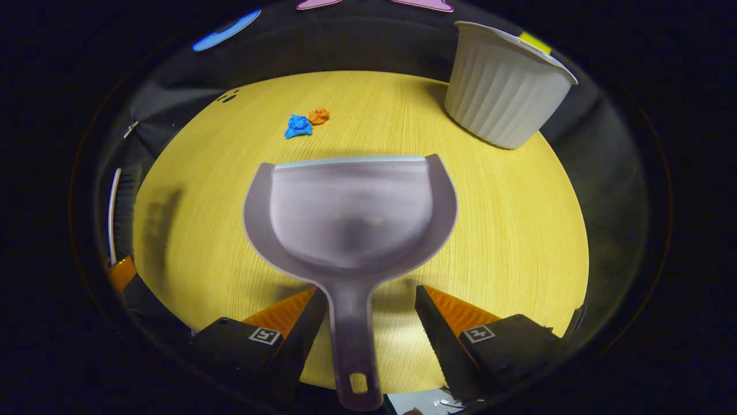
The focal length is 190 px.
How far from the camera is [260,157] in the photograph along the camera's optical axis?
0.219 metres

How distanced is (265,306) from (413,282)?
0.150m

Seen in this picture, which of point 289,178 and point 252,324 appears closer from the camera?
point 252,324

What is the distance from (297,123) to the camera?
22.1 centimetres

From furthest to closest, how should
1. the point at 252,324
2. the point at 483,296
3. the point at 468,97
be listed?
the point at 468,97, the point at 483,296, the point at 252,324

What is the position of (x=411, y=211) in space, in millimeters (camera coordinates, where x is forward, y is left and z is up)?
(181, -42, 0)

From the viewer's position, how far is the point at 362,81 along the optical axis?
33.8cm

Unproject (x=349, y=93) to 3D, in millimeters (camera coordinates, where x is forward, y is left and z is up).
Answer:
(305, 41, 279)

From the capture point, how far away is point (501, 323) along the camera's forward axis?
63 mm

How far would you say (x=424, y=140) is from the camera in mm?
244

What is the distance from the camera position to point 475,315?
8.6cm

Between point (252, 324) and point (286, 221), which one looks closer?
point (252, 324)

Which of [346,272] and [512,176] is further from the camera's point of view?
[512,176]

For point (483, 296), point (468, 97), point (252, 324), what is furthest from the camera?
point (468, 97)

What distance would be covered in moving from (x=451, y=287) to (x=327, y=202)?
0.157 metres

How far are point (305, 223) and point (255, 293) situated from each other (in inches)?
3.99

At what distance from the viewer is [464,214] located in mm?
190

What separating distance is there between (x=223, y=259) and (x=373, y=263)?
0.171m

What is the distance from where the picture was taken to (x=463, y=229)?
181 millimetres

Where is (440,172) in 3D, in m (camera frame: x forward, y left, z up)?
(0.177, -0.074, 0.047)

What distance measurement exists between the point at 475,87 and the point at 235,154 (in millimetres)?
391

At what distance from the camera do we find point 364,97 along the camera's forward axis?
29.7cm

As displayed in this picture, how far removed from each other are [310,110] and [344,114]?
0.222 feet
